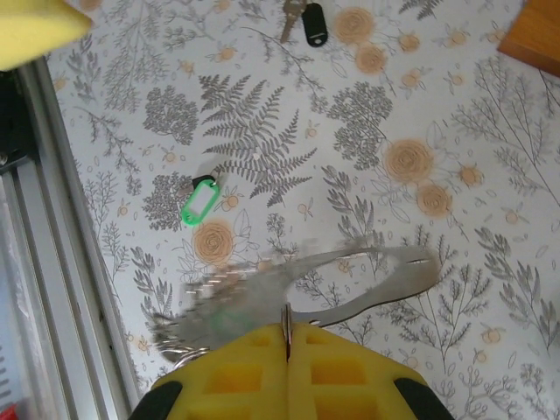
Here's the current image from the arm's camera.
From this vantage point, how far off is pixel column 452, row 362?
[A] 6.8 in
[B] 10.9 in
Answer: [B]
What depth does the camera see pixel column 271, row 218 at?
[A] 3.2 in
[B] 1.6 in
[C] 12.6 in
[D] 6.3 in
Answer: [C]
I want to know how far pixel column 394, row 378 is from the camera.
[A] 4.4 in
[B] 2.5 in
Answer: [B]
Pixel column 52, row 110 — depth?
[A] 6.9 in
[B] 1.5 in
[C] 14.8 in
[D] 3.3 in
Answer: [C]
What distance is there between pixel column 452, row 362 and pixel column 271, row 218?
[A] 2.6 in
[B] 4.5 in
[C] 13.1 in
[D] 7.7 in
Answer: [D]
